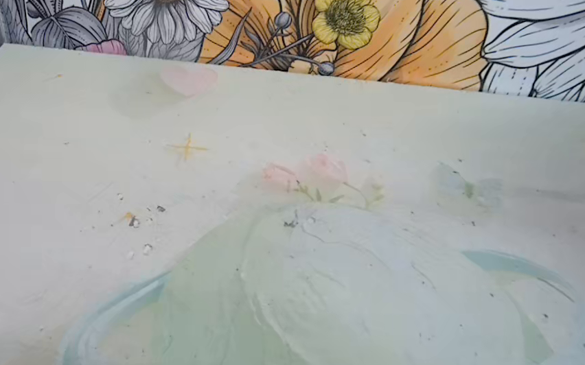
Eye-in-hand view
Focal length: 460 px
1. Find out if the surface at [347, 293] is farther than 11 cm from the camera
yes
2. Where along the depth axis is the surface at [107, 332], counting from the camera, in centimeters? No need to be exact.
about 22 cm
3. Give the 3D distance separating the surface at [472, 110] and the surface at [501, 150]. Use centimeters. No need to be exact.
about 5 cm
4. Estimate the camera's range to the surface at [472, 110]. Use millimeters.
about 433 mm
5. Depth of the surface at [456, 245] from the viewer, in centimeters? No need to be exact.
about 31 cm
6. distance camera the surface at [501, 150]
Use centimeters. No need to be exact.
about 40 cm
